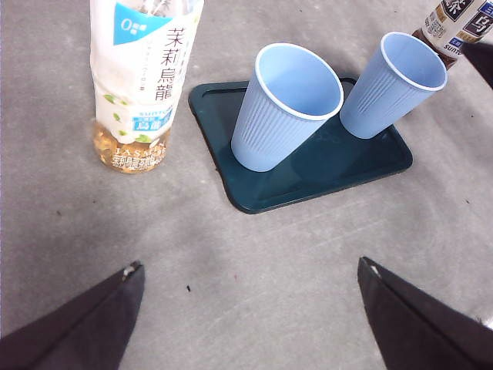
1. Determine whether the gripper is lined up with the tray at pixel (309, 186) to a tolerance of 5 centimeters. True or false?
False
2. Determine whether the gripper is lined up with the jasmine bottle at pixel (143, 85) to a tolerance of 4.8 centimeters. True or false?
False
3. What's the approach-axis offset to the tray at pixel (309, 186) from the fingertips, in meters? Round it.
Approx. 0.25 meters
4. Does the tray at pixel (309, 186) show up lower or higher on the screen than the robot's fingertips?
Higher
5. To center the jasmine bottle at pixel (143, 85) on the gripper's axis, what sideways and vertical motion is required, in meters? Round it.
Left 0.07 meters; up 0.05 meters
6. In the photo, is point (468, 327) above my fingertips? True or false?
False
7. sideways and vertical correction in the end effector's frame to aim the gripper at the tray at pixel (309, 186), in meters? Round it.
Right 0.06 meters; down 0.06 meters
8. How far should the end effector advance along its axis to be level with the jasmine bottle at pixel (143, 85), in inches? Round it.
Approx. 5 inches
